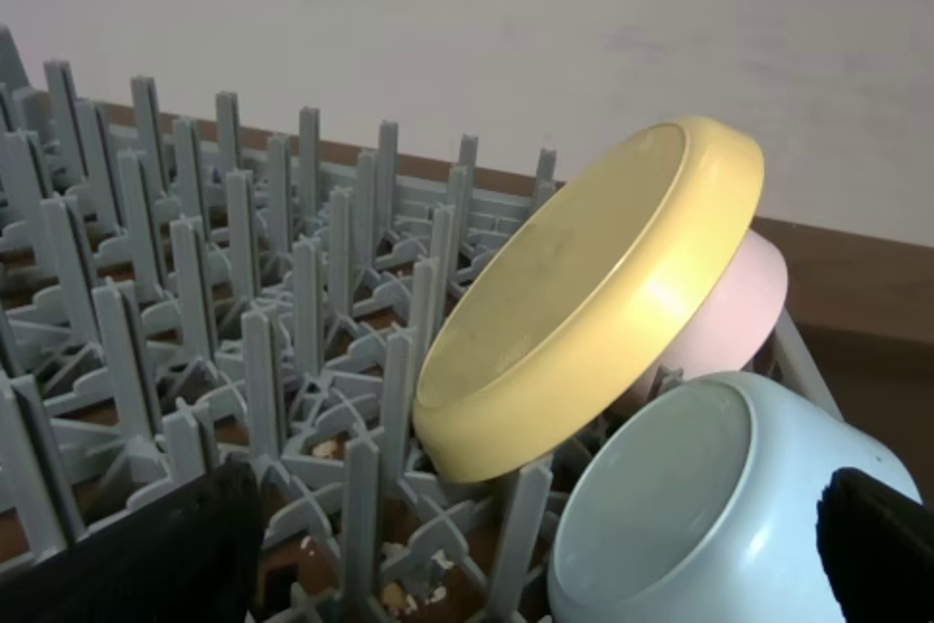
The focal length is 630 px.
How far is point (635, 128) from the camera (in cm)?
58.9
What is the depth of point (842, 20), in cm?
54.0
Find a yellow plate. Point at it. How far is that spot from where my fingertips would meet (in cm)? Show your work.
Where the fingertips would meet: pixel (536, 498), depth ≈ 9.5 cm
Yellow plate: pixel (583, 297), depth ≈ 19.0 cm
Forward = object depth - fingertip depth = 19.0 - 9.5 = 9.5 cm
Right of the fingertips ≈ 1.3 cm
Down from the fingertips ≈ -2.7 cm
Straight-line distance = √(forward² + right² + down²) = √(9.5² + 1.3² + (-2.7)²) = 10.0 cm
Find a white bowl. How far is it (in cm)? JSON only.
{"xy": [686, 537], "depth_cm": 15.5}
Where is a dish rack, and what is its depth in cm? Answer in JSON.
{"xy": [193, 292], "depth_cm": 28.7}
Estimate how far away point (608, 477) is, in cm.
20.3
